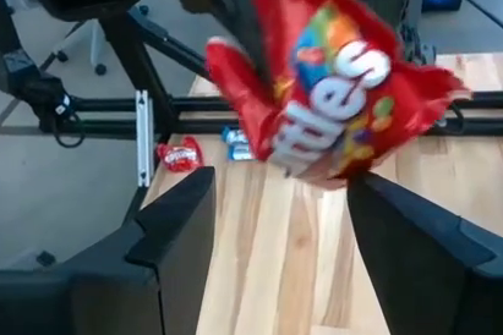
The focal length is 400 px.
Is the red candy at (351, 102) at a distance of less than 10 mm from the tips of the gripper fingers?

No.

